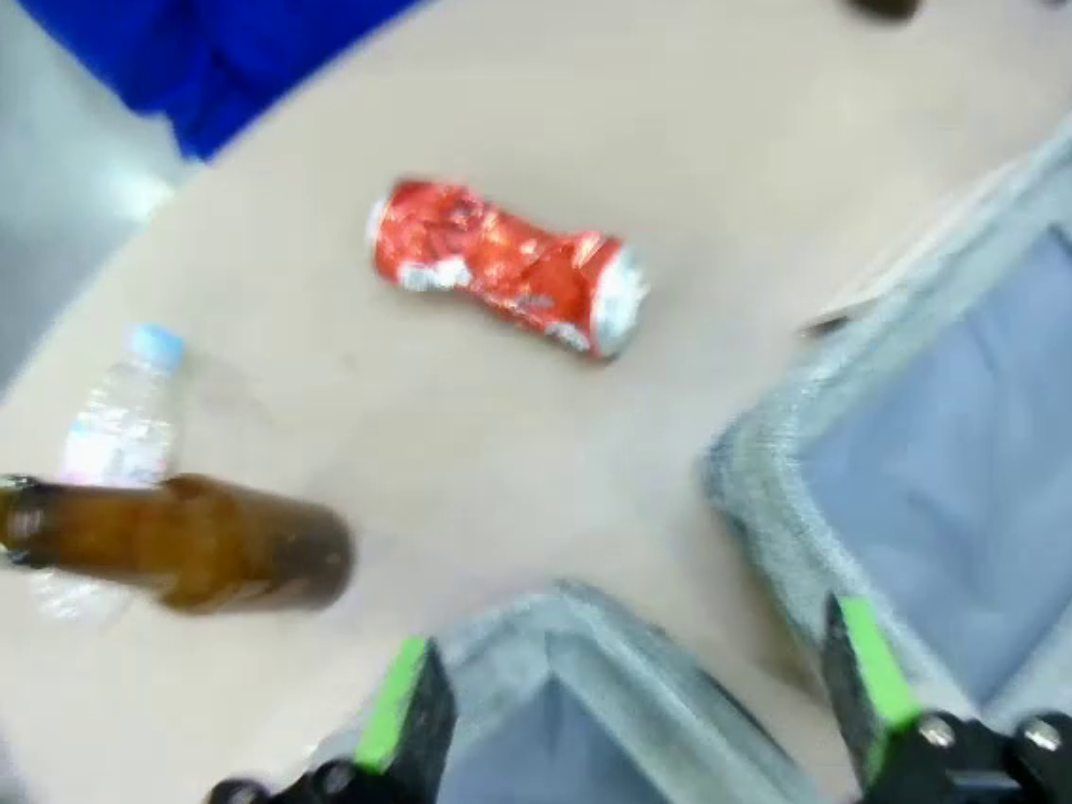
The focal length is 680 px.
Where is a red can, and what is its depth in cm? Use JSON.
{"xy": [439, 239], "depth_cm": 29.6}
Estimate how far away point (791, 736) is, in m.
0.29
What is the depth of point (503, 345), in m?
0.33
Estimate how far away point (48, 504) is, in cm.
14.1
